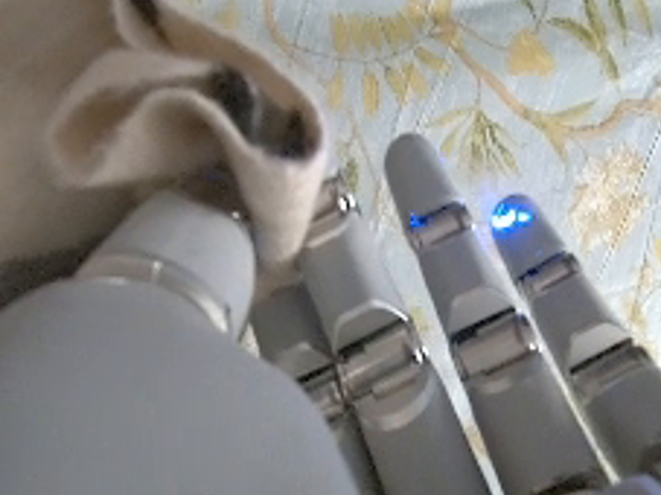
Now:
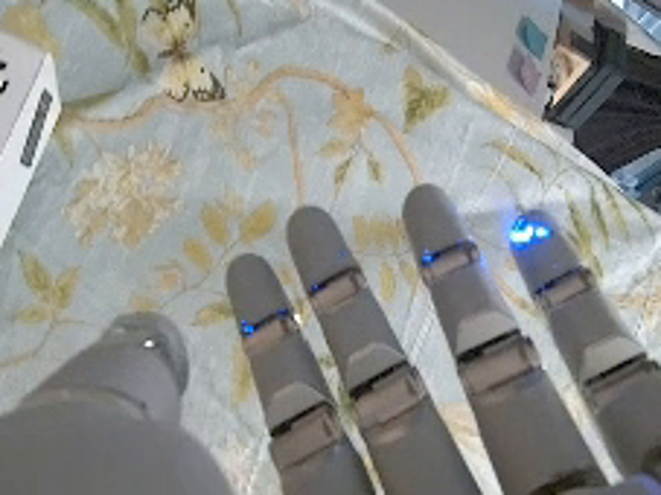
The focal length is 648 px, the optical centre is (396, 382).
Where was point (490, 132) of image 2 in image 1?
out of view
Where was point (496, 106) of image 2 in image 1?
out of view
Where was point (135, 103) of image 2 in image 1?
out of view
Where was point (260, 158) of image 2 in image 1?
out of view
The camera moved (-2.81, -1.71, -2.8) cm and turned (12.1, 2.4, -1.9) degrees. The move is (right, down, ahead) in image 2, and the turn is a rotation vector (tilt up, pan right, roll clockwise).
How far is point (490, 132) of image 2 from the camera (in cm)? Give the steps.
Same point in image 1: out of view, so can't triangulate
Depth by eye ≈ 60.5 cm
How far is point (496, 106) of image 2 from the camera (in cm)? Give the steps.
Same point in image 1: out of view, so can't triangulate
Depth by eye ≈ 61.0 cm
